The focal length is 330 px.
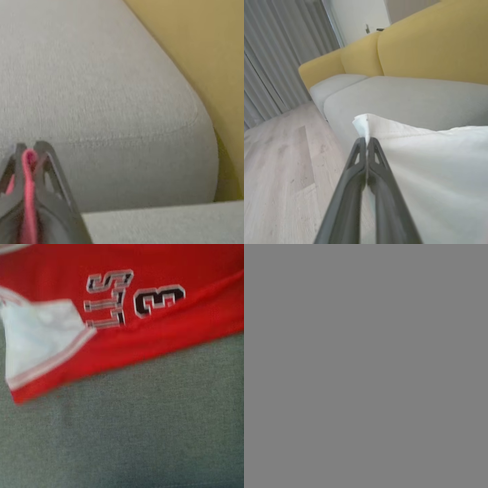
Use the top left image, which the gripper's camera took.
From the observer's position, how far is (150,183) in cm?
42.3

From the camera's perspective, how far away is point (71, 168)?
1.281 feet

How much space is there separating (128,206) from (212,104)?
209mm

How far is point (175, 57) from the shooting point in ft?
2.110

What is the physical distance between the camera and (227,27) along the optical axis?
490 millimetres

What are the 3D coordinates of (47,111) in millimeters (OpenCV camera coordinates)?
(-92, -13, 404)

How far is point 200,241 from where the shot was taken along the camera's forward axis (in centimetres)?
26.2

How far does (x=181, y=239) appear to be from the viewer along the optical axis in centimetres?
26.3

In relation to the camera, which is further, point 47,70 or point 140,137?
point 47,70

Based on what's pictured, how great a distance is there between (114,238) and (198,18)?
407 mm

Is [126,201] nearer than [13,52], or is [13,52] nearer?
[126,201]

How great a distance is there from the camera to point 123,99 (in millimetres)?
437

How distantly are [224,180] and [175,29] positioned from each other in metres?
0.278

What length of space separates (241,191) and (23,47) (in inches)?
15.05

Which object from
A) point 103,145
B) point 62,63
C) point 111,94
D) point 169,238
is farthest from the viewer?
point 62,63

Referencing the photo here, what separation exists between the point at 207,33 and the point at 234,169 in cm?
20.1

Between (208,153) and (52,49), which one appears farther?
(52,49)

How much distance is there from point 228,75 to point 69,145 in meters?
0.243

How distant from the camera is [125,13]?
69.2cm

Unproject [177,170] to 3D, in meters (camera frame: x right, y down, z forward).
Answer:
(0.065, 0.060, 0.435)

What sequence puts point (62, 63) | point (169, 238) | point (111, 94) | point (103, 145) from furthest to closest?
point (62, 63)
point (111, 94)
point (103, 145)
point (169, 238)

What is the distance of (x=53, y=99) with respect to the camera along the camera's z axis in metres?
0.420

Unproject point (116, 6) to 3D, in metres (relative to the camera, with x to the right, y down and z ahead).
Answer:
(-0.012, -0.251, 0.731)
